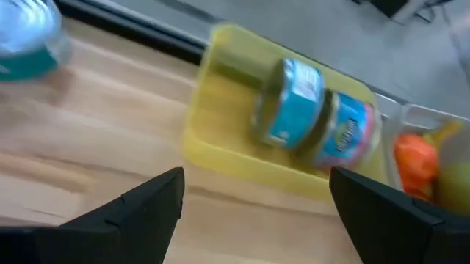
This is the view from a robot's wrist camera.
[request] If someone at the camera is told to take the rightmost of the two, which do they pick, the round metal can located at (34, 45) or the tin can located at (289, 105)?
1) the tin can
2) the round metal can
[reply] 1
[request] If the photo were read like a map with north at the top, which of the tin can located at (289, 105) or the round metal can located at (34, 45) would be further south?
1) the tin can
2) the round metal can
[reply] 1
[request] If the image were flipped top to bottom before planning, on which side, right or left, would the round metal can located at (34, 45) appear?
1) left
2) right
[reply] 1
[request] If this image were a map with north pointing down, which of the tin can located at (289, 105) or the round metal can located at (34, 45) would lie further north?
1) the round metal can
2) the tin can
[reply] 2
